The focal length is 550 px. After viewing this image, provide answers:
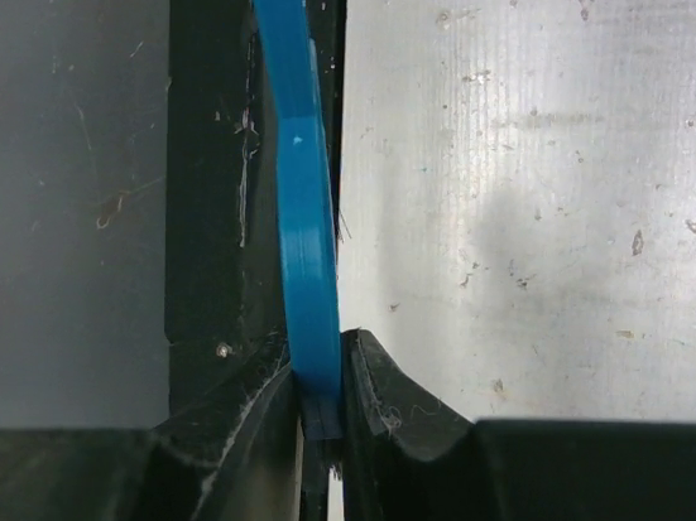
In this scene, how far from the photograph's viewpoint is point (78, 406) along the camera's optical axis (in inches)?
17.35

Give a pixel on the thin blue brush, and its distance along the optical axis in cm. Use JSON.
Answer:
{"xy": [306, 225], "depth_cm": 10.7}

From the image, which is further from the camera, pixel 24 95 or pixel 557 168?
pixel 24 95

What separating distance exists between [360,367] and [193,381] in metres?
0.298

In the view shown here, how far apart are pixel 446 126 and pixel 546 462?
278 mm

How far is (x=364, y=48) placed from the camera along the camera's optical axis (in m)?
0.317

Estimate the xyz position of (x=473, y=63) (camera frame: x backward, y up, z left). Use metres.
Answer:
(-0.288, 0.102, -0.065)

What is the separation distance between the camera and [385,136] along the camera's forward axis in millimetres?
312

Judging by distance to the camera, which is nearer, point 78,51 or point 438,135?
point 438,135

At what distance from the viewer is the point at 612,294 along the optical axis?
259 millimetres

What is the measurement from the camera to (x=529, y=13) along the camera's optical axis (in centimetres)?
27.4

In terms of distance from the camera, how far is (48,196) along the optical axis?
0.455m

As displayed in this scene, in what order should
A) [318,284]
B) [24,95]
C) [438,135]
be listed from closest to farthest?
1. [318,284]
2. [438,135]
3. [24,95]

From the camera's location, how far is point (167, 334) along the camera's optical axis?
390 mm

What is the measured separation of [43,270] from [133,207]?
0.124m

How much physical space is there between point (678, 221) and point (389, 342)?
154mm

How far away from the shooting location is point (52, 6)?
449 millimetres

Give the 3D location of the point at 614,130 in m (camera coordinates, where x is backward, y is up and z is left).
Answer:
(-0.258, 0.060, -0.123)

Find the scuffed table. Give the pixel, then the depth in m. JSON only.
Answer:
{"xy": [622, 225], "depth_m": 0.257}
